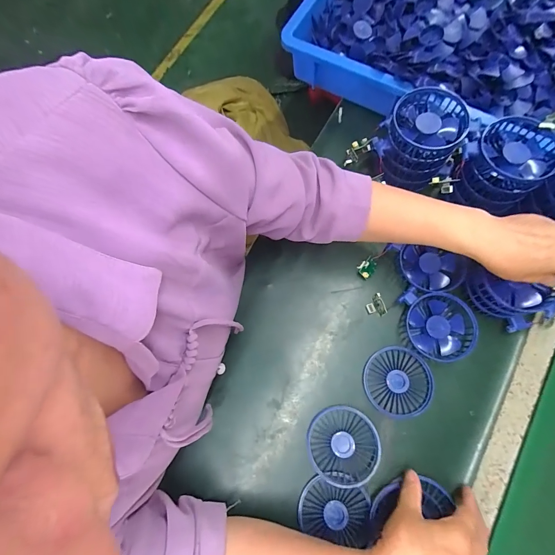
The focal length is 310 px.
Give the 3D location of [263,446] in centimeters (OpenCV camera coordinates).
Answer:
(-1.8, 22.0, 40.5)

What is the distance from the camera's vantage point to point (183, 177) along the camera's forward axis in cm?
22.8

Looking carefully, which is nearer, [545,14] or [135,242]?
[135,242]

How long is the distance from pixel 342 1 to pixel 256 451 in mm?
710

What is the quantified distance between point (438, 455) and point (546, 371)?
0.183 metres

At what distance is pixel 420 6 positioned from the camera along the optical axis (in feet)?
1.537

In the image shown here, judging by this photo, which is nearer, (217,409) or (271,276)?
(217,409)

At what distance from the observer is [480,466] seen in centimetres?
38.7

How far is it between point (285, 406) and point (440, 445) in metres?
0.199

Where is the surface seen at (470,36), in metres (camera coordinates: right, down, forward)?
(0.279, -0.347, 0.451)

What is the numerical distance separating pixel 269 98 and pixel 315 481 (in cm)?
127.4

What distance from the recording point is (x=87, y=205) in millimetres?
182

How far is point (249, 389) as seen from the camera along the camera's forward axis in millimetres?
429

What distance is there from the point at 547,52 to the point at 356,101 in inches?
10.06

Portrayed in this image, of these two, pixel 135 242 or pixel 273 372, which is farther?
pixel 273 372

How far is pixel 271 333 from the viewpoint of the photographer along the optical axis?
0.446 m

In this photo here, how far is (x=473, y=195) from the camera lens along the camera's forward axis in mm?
403

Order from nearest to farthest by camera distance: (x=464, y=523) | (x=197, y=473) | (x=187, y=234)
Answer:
(x=187, y=234) < (x=464, y=523) < (x=197, y=473)

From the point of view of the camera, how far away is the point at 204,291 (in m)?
0.293

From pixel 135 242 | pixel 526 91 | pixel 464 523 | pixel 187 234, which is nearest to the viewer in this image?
pixel 135 242

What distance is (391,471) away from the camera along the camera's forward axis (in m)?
0.388

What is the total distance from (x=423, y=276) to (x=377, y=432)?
21.9 centimetres

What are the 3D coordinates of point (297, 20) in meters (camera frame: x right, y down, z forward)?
(0.031, -0.399, 0.484)
